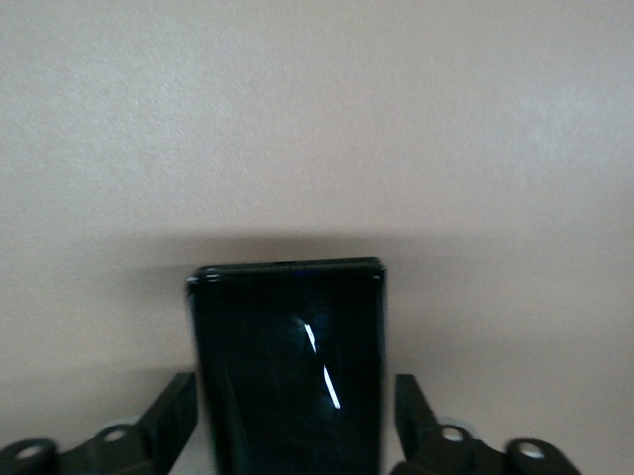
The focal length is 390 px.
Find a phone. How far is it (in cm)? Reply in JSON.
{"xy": [289, 332], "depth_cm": 13.0}
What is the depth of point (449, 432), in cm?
10.8
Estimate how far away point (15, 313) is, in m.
0.16
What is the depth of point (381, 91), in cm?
17.8
